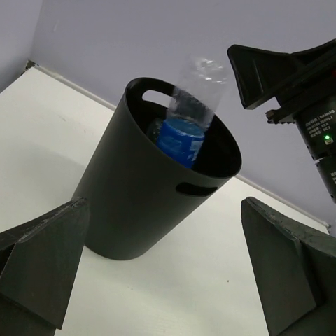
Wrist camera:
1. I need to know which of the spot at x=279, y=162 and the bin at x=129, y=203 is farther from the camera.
I'd go with the spot at x=279, y=162.
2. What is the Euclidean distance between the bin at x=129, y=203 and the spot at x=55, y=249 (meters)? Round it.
Around 0.26 meters.
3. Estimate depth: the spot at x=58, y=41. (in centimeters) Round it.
Roughly 70 centimeters.
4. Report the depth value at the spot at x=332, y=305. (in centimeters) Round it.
Close to 6 centimeters.
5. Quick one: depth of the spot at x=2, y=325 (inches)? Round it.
About 3 inches from the camera.
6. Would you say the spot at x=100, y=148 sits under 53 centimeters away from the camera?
Yes
